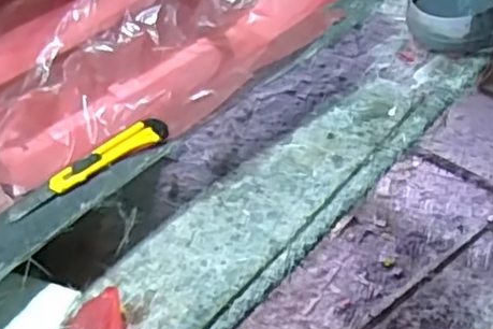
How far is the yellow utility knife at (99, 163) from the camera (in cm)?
73.2
